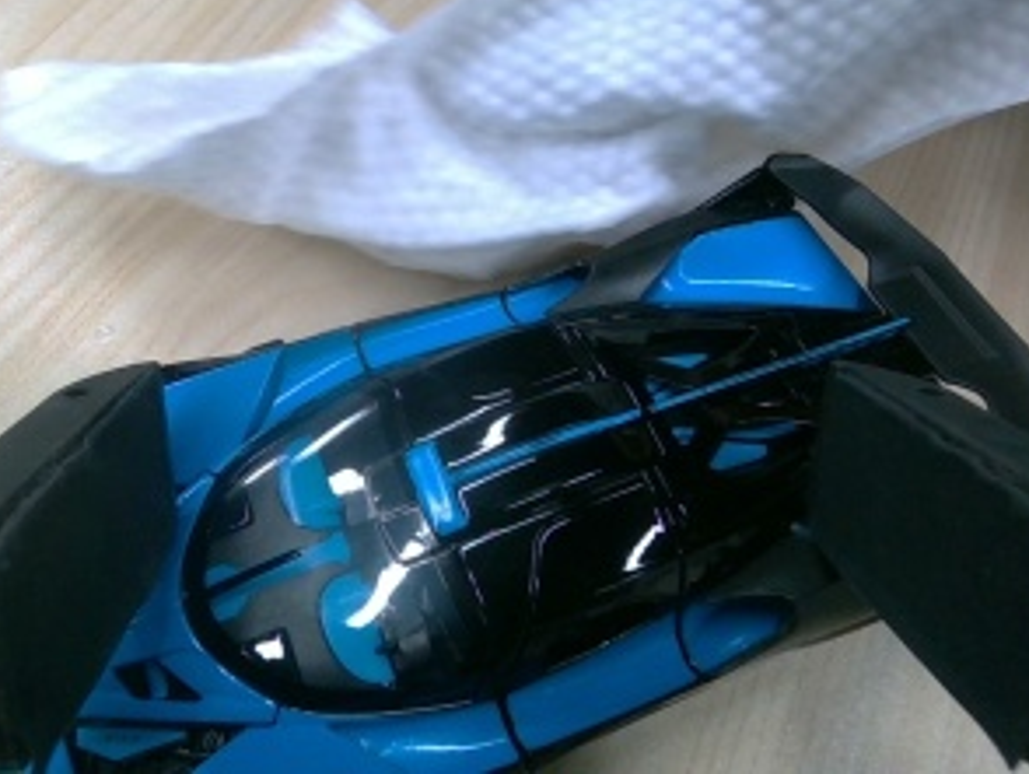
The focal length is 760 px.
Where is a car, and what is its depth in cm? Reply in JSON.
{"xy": [491, 478], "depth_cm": 9.1}
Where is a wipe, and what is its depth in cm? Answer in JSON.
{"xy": [474, 141], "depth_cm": 13.4}
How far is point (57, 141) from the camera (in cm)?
13.9
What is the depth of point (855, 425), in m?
0.077
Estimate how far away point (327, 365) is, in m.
0.110
